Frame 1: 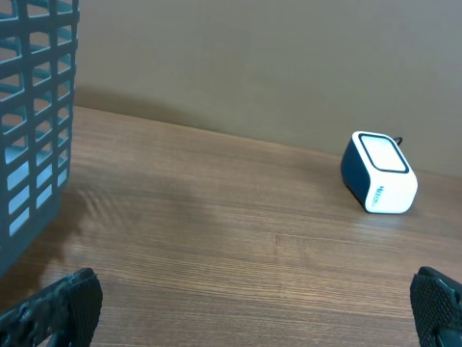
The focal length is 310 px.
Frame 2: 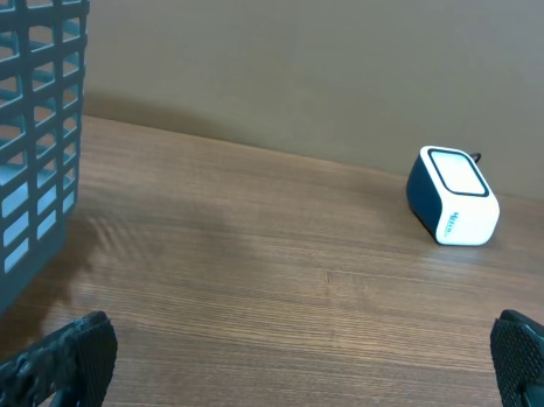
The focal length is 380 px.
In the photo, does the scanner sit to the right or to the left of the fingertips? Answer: right
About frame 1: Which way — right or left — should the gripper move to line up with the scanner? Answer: right
